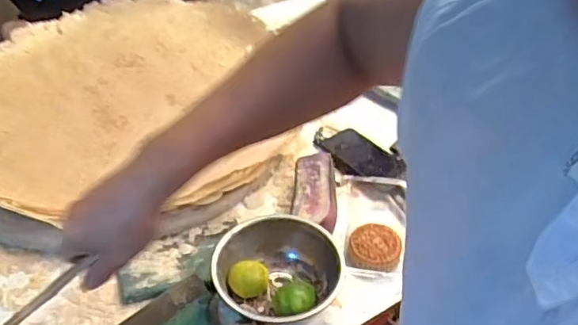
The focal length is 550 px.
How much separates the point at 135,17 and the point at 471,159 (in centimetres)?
104.0

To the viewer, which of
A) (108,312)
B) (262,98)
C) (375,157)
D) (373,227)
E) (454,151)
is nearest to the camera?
(454,151)

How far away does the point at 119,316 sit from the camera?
71.0cm

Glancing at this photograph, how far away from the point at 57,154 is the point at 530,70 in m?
0.801

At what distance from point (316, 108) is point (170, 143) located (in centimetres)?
12.5

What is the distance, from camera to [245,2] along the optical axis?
188.9cm

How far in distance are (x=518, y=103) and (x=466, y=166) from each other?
0.040 m

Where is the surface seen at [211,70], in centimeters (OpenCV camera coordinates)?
(-15.2, -18.1, 108.2)

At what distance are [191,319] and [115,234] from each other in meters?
0.286

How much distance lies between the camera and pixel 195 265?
2.513 ft

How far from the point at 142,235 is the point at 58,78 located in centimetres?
70.9

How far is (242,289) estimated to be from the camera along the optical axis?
0.710 metres

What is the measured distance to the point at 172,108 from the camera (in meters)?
0.989

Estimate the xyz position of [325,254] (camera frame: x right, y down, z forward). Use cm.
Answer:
(5.1, 12.7, 76.6)

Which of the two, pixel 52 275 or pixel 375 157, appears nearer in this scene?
pixel 52 275

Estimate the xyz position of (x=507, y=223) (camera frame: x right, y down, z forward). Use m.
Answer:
(0.101, 0.028, 0.255)

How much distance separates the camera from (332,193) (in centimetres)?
80.6

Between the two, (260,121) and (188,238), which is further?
(188,238)

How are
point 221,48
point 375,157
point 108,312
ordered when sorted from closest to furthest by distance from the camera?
point 108,312
point 375,157
point 221,48

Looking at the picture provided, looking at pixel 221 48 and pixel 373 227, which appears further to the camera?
pixel 221 48

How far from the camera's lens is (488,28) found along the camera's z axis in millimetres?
262

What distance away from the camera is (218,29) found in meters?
1.168

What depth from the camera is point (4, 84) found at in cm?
99.3
